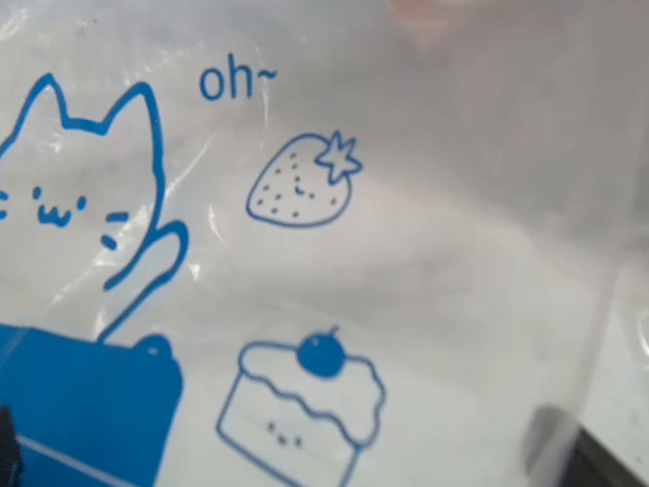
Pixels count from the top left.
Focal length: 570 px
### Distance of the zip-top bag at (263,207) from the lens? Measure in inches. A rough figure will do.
5 inches

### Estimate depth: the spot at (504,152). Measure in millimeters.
122 millimeters

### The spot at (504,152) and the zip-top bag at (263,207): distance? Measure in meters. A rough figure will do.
0.06 meters

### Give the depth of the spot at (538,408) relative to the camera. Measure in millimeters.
140 millimeters

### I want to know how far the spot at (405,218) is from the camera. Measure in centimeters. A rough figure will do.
13 centimeters

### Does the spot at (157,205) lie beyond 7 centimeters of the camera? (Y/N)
Y

